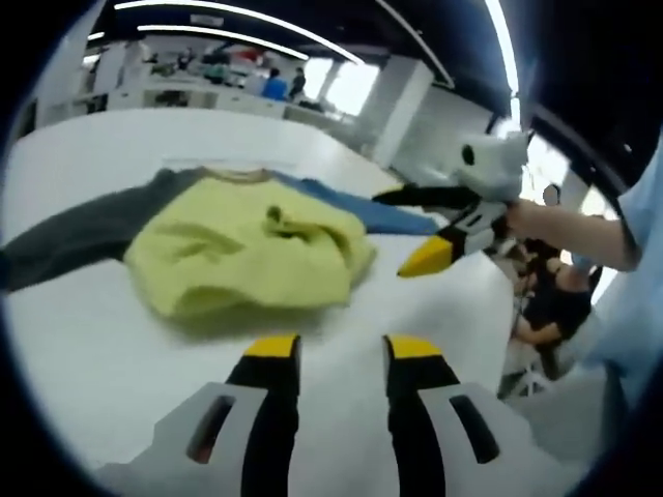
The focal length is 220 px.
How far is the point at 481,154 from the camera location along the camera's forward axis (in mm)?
178

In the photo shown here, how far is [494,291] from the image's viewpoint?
0.419 meters

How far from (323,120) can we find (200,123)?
242.5 cm

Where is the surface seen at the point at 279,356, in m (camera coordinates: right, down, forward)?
(-0.027, 0.050, 0.086)

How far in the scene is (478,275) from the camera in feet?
1.439

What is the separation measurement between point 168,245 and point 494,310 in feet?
1.729

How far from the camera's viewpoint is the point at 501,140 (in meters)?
0.162

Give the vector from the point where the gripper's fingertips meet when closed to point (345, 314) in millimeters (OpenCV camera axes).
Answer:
(8, 19, 84)

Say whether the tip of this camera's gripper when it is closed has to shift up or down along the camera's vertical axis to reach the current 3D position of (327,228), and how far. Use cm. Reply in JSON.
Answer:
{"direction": "up", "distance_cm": 6.6}

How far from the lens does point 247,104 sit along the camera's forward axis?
5.765 feet

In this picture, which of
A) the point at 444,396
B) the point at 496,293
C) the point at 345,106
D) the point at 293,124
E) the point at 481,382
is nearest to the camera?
the point at 444,396

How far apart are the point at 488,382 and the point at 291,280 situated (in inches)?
11.09

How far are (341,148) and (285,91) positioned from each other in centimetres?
200.3

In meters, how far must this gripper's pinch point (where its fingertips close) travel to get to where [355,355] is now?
0.072

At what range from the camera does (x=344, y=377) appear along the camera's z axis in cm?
15.4

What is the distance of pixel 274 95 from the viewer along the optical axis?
6.764ft

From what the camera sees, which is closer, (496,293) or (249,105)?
(496,293)

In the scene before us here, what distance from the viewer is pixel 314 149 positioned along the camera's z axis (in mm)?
660

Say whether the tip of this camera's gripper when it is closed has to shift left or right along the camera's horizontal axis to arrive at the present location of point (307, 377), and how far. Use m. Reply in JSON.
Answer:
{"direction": "left", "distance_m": 0.022}

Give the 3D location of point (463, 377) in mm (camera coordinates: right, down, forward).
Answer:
(146, 158, 194)

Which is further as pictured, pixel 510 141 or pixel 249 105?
pixel 249 105

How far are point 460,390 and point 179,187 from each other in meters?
0.334

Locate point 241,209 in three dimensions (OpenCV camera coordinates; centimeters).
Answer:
(-12.3, -4.2, 25.5)

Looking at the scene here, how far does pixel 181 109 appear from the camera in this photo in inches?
21.92

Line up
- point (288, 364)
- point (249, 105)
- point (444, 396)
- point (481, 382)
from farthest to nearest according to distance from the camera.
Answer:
point (249, 105) > point (481, 382) > point (288, 364) > point (444, 396)

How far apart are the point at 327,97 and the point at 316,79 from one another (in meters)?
0.788

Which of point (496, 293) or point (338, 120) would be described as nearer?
point (496, 293)
